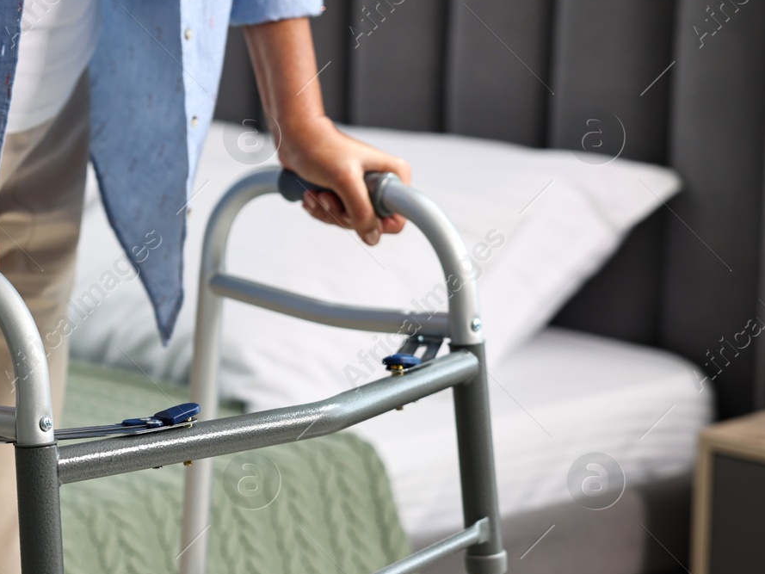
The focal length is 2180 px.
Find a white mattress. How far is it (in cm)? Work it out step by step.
Pixel: (548, 428)
Edge pixels: (386, 469), (708, 383)
Size in the image = sqrt((708 - 386)^2 + (469 - 383)^2) = 333 px
Actual size ≈ 37.9 cm
Distance from the camera = focal length * actual size / size in the image = 2180 * 37.9 / 333 = 248.1 cm
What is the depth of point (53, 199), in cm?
167.1
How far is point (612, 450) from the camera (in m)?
2.49
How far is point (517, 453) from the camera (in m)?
2.40
